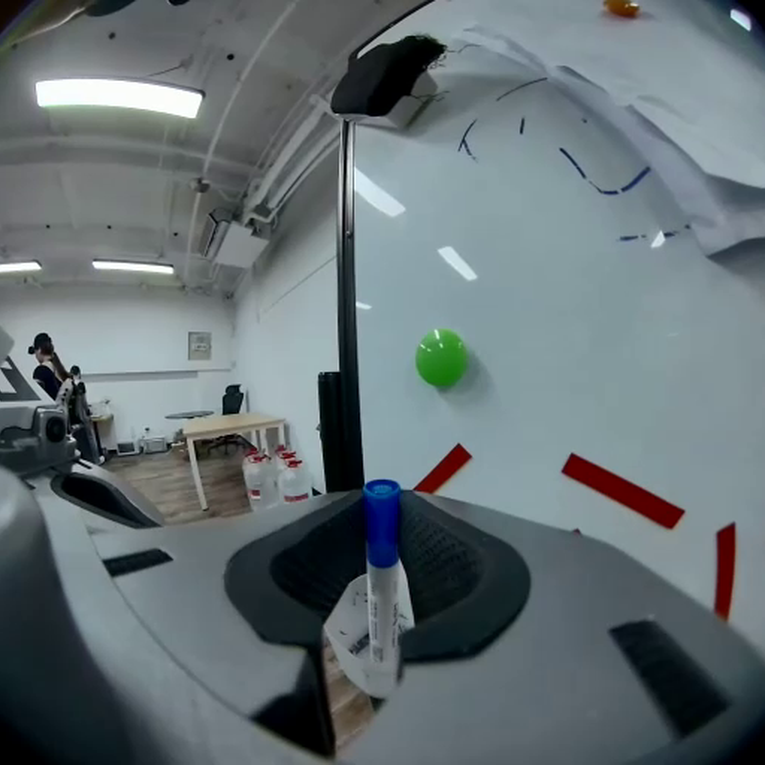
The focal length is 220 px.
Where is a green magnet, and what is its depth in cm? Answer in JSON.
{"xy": [441, 354], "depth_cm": 10.9}
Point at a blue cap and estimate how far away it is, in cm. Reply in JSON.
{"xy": [381, 495], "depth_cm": 10.0}
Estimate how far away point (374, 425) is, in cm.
15.8
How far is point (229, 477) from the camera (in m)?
2.40
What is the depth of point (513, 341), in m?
0.10
